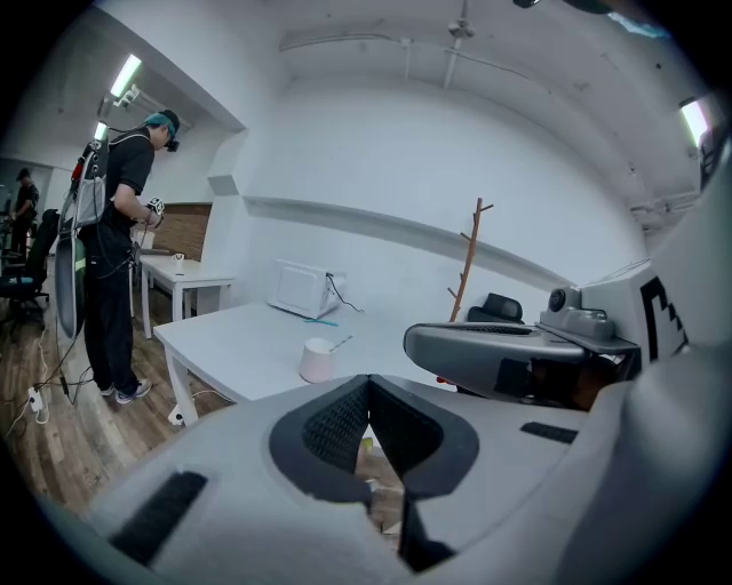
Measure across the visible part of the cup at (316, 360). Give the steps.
True span ≈ 7.7 cm
Endpoints: (302, 357), (334, 364)
Span in pixels = √((334 - 302)² + (364 - 357)²) = 33 px
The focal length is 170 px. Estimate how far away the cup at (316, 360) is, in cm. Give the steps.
Distance from the camera = focal length · true span / span in pixels = 170 · 7.7 / 33 = 39.7 cm
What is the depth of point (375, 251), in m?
1.31
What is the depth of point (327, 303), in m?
0.92
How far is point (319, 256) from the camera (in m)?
1.36
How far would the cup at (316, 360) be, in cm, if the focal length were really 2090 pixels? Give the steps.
Distance from the camera = focal length · true span / span in pixels = 2090 · 7.7 / 33 = 487.7 cm
